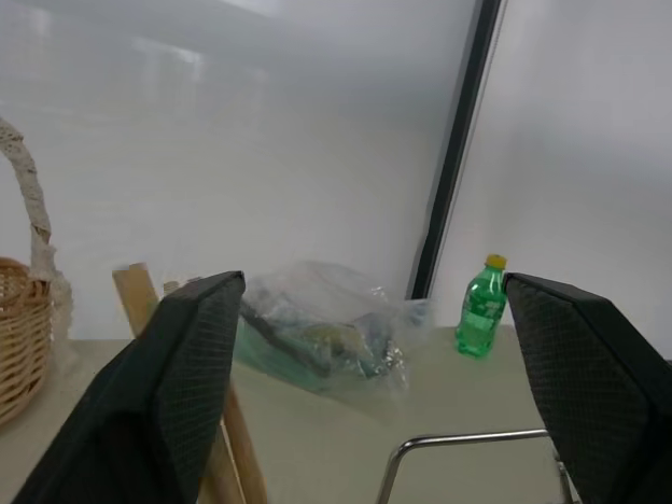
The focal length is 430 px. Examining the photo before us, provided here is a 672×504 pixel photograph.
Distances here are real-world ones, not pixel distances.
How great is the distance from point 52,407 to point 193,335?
385 mm

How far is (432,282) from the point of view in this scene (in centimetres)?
99.5

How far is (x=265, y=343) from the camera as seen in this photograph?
1.546 ft

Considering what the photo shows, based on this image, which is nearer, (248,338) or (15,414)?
(15,414)

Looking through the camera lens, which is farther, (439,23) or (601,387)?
(439,23)

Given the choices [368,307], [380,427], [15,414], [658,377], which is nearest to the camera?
[658,377]

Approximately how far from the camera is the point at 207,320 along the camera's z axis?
7.9 cm

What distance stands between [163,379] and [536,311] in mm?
73

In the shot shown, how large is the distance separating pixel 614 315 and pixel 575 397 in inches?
0.64

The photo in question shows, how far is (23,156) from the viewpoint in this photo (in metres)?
0.330

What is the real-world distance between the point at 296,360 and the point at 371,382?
0.280ft

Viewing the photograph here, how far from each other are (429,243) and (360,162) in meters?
0.251

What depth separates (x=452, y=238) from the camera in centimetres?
98.2

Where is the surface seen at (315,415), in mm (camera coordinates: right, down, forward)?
(-22, 170, 442)

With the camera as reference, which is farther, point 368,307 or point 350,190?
point 350,190

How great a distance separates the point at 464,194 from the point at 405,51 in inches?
12.98

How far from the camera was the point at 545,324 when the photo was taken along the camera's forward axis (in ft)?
0.280

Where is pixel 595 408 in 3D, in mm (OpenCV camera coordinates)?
(43, 26, 70)

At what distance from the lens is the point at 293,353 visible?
18.22 inches

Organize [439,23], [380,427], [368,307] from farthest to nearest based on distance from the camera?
[439,23]
[368,307]
[380,427]

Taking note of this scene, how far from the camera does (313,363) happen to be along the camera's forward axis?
0.460 metres

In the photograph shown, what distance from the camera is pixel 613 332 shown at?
0.070m

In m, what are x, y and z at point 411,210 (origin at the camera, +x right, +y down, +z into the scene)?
(0.163, -0.089, 0.916)
